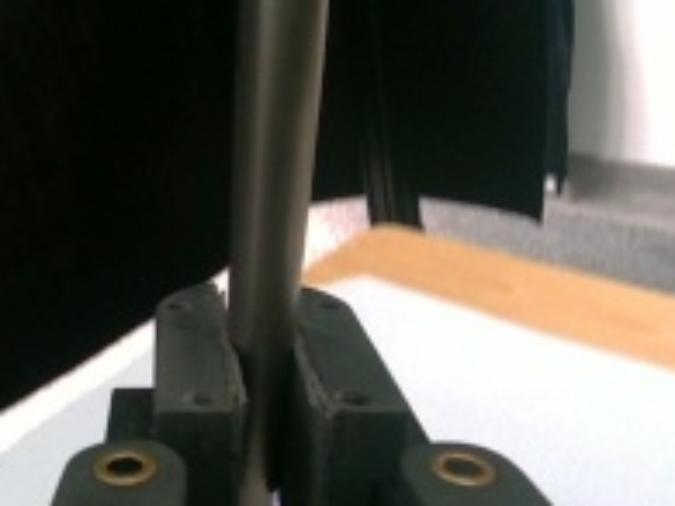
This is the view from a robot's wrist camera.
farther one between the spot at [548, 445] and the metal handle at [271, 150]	the spot at [548, 445]
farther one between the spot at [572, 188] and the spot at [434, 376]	the spot at [572, 188]
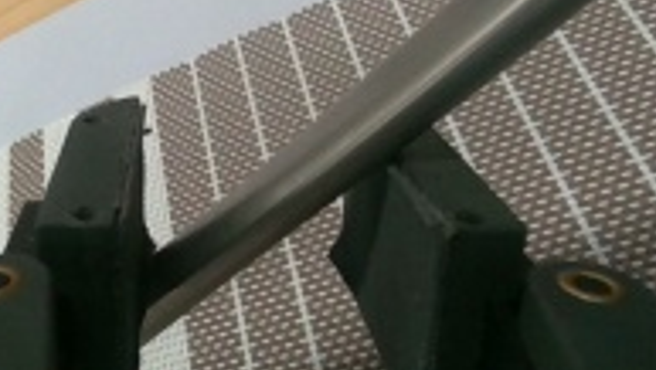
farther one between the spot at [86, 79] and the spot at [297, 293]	the spot at [86, 79]
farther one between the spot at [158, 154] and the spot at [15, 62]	the spot at [15, 62]
